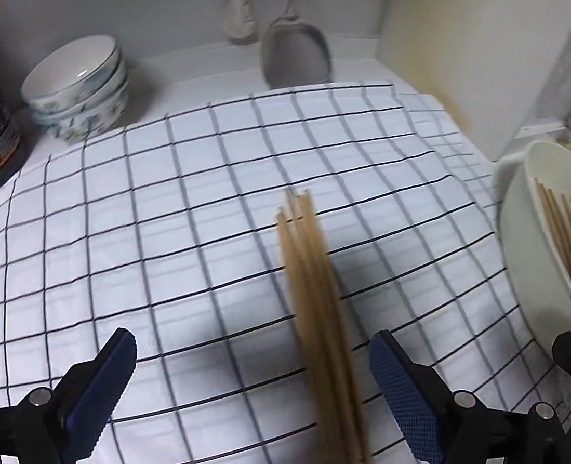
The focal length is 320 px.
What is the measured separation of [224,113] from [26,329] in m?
0.28

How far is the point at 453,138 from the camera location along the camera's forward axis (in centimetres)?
37.8

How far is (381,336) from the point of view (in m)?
0.11

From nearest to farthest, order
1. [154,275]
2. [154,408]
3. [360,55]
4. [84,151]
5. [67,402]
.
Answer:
[67,402] → [154,408] → [154,275] → [84,151] → [360,55]

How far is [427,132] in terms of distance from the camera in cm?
37.2

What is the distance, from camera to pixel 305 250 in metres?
0.25

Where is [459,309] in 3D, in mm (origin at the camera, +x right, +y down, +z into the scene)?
(151, 64, 239)

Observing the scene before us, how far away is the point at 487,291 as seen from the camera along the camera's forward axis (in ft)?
0.82

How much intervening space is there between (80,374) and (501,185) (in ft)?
1.46

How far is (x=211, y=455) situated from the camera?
16.3cm

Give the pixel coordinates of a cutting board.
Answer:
(487, 18)

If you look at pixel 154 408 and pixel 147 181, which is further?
pixel 147 181

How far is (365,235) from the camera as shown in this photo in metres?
0.27

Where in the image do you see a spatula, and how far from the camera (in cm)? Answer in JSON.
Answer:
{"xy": [295, 49], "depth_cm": 33.2}

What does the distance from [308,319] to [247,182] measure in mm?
138

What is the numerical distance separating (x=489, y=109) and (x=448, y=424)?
0.41 meters

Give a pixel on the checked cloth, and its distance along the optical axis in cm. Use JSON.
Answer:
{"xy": [160, 221], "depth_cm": 25.7}

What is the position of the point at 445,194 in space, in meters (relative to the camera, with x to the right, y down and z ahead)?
(0.169, -0.041, 0.306)

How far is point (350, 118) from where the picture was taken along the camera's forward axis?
35.2cm

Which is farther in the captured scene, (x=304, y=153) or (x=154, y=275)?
(x=304, y=153)
